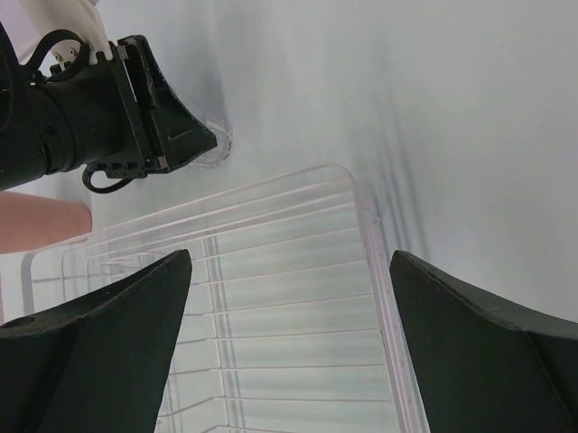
[INFO] depth of the dish rack @ column 361, row 203: 32.7 centimeters
[INFO] the surface at column 78, row 135 depth (from camera): 22.9 centimeters
[INFO] the surface at column 505, row 78 depth from viewpoint: 27.3 centimeters
[INFO] the surface at column 368, row 89 range from camera: 32.6 centimeters
[INFO] the surface at column 71, row 20 observed depth: 23.4 centimeters
[INFO] the surface at column 463, row 23 distance from lens: 28.8 centimeters
